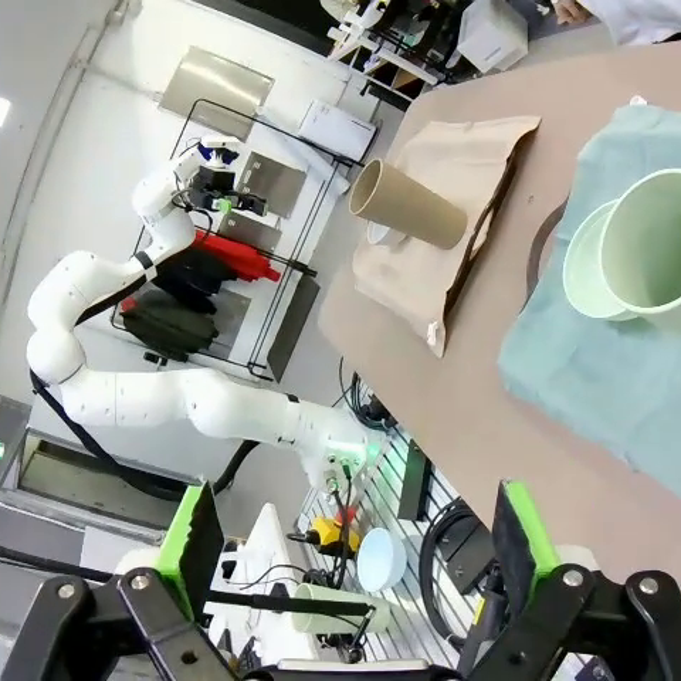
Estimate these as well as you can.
Input: How far is it from the mint green bowl at <585, 270> over to the teal mat at <654, 397>? Roughly is fine. Tell me briefly.
Output: approx 13 cm
Input: Determine whether the teal mat at <654, 397> or the tan mat at <450, 159> is closer to the camera. Tell me briefly.
Output: The teal mat, it seems.
Input: Hey, how wide's the brown tumbler? Roughly is fine. Tell me briefly.
Output: Best guess: 7 cm.
Input: i need the depth for the mint green bowl
Roughly is fine. Tell me briefly.
Output: About 43 cm.
Input: Please tell me how long the brown tumbler is. Roughly is fine. Tell me briefly.
Output: Estimated 17 cm.
